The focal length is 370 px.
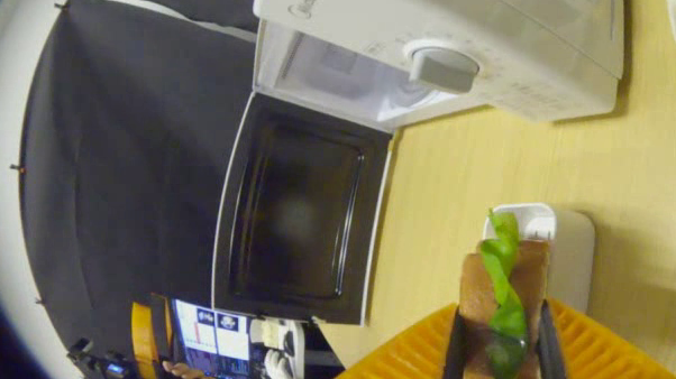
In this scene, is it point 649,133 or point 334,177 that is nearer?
point 649,133

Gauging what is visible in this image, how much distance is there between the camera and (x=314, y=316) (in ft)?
1.74

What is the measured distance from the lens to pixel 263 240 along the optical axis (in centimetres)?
52.9

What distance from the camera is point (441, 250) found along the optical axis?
39.7 centimetres

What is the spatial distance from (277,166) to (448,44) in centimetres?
40.3

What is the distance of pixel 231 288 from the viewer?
50.3 cm

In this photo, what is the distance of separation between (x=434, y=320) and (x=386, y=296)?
40.3 centimetres

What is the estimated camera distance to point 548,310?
0.11 metres

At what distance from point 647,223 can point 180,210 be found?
135.3cm

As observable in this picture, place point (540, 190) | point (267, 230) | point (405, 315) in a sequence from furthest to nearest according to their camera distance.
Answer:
1. point (267, 230)
2. point (405, 315)
3. point (540, 190)

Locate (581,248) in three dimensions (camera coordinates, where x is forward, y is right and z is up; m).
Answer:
(0.184, 0.148, -0.046)

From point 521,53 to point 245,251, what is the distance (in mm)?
470

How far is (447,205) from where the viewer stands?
402 mm

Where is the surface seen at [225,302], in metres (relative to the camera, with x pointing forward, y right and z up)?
(0.497, -0.182, -0.183)

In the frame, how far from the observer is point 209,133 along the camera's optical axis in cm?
119.5

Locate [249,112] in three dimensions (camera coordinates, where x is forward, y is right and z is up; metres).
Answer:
(0.525, -0.140, 0.123)

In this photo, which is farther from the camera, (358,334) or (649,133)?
(358,334)

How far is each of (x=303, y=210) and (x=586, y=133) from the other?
1.354 ft

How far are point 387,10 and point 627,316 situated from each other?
0.25m

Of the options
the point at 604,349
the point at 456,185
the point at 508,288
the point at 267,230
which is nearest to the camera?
the point at 604,349

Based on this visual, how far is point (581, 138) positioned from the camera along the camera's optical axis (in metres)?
0.23

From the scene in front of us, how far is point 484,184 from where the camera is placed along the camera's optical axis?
0.34 metres
